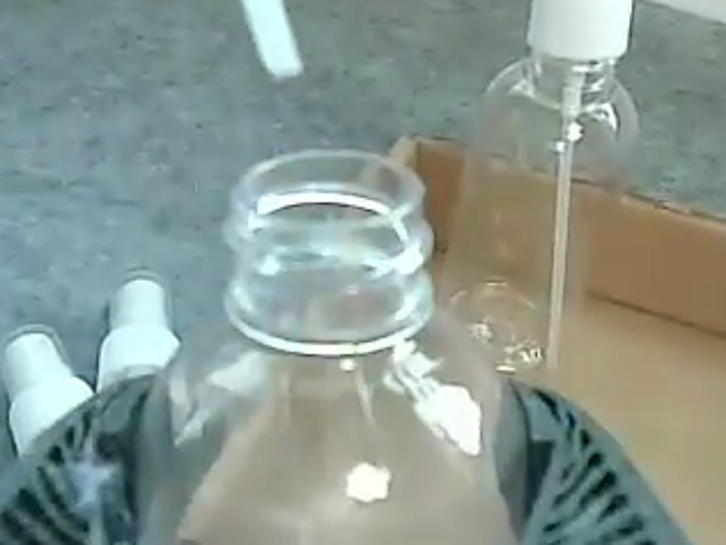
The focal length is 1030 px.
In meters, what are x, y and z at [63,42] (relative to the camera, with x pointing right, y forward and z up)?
(-0.118, 0.403, 0.090)

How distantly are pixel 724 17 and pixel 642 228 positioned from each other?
19.7 centimetres

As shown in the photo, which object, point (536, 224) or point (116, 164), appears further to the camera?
point (116, 164)

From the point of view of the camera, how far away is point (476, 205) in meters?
0.280

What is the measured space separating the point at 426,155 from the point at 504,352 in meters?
0.064

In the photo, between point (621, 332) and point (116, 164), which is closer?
point (621, 332)

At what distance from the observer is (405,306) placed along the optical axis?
9.5 cm

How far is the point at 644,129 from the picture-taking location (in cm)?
39.3

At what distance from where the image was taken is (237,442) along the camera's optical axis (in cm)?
9.9

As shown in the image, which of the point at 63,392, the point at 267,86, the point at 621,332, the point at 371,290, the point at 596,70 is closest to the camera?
the point at 371,290

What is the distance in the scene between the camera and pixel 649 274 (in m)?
0.315

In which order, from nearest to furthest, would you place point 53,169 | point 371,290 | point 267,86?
1. point 371,290
2. point 53,169
3. point 267,86

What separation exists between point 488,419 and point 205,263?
0.232 meters

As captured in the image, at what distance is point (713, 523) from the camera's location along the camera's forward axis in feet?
0.903

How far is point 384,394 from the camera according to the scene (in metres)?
0.098

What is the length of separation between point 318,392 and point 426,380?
1.0cm

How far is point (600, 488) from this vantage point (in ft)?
0.330

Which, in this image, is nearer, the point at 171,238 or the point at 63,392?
the point at 63,392

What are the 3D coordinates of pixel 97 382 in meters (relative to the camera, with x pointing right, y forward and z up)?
(-0.074, 0.291, -0.031)

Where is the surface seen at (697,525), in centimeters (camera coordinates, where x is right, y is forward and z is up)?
(8.7, 27.4, -6.6)

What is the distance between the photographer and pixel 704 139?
39.3 centimetres

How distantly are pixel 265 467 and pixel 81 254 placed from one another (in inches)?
9.50

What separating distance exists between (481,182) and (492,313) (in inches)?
1.90
